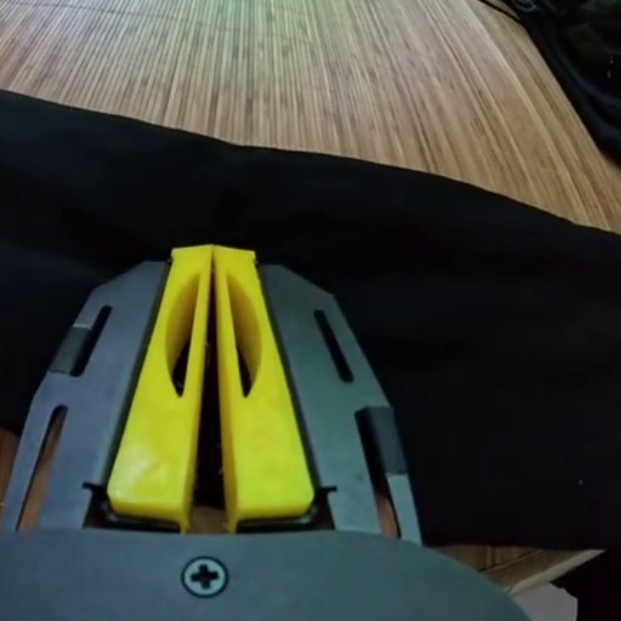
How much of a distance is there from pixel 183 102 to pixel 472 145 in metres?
0.237

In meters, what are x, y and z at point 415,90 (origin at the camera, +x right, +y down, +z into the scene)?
(0.098, -0.182, 0.313)

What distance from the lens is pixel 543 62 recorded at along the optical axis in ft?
1.696

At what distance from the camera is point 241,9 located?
10.81 inches

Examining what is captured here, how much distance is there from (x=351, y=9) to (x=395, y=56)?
7.7 cm

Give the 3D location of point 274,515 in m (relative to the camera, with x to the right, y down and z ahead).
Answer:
(-0.005, 0.035, 0.065)

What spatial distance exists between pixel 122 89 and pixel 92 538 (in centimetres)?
24.1

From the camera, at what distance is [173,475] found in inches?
2.53

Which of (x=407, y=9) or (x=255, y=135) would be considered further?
(x=407, y=9)

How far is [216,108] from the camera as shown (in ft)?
0.727

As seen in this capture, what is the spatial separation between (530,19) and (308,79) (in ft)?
2.001

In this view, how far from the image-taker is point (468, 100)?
0.346 metres

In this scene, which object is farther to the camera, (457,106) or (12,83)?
(457,106)

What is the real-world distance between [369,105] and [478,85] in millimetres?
183

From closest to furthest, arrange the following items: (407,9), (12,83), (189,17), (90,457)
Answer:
1. (90,457)
2. (12,83)
3. (189,17)
4. (407,9)

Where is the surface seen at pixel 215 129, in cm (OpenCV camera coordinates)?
(-5.2, -10.5, 21.4)

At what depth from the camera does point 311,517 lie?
68mm

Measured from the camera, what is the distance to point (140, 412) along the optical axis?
0.072 meters

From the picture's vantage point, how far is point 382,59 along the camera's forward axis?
0.316 m

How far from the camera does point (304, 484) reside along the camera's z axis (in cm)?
6.9

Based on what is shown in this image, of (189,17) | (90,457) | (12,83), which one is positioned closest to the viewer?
(90,457)

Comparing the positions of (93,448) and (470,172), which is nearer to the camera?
(93,448)
